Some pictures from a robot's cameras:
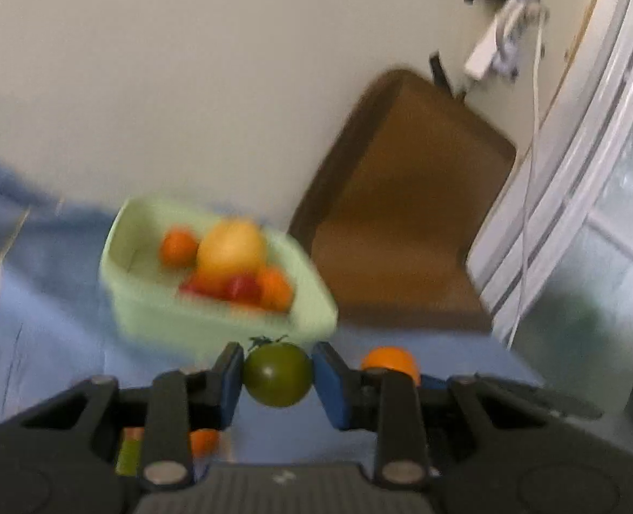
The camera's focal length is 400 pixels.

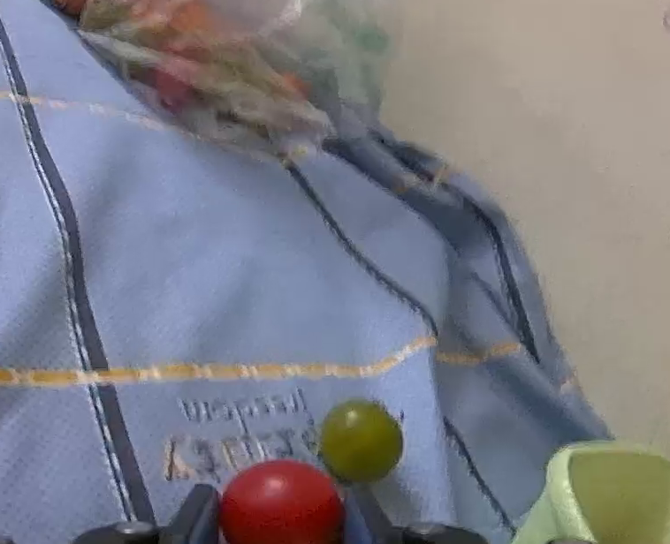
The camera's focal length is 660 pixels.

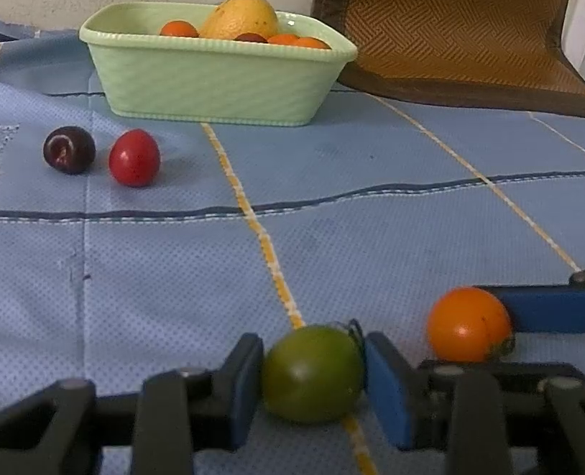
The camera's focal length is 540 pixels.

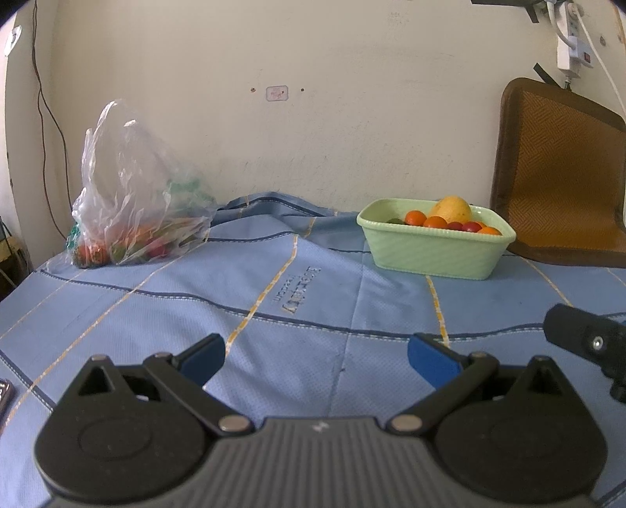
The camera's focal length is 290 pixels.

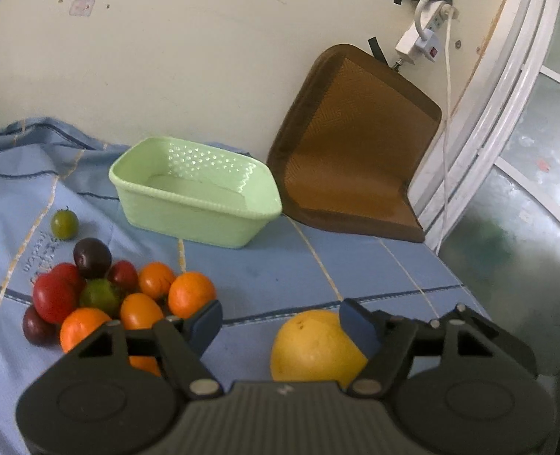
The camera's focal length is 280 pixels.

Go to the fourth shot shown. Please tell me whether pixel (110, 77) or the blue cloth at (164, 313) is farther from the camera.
pixel (110, 77)
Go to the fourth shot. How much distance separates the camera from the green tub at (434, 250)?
roughly 27.4 cm
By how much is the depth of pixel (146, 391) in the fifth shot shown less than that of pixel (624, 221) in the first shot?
46.9 cm
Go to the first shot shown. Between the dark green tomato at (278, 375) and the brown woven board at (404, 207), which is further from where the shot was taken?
the brown woven board
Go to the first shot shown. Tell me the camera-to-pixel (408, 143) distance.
roughly 47.1 cm
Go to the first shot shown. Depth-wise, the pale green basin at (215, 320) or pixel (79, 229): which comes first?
the pale green basin at (215, 320)
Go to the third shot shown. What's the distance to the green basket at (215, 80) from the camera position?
roughly 30.3 cm
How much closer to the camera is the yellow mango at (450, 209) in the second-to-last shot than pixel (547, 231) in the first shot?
29.7 cm
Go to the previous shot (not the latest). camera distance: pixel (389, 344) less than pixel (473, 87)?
yes
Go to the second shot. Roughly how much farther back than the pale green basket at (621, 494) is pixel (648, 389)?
roughly 6.4 cm
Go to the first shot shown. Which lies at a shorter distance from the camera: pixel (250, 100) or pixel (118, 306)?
pixel (118, 306)
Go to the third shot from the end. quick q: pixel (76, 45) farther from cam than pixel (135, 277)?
yes
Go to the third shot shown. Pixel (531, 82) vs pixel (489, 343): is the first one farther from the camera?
yes
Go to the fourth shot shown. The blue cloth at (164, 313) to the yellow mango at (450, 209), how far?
roughly 34.6 cm
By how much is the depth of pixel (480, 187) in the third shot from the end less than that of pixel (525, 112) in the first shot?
27.9 cm
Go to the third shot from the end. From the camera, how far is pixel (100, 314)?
roughly 17.7 cm
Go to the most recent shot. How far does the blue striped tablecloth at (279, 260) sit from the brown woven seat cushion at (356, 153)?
roughly 30.9 cm
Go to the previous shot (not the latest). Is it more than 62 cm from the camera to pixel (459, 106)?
no
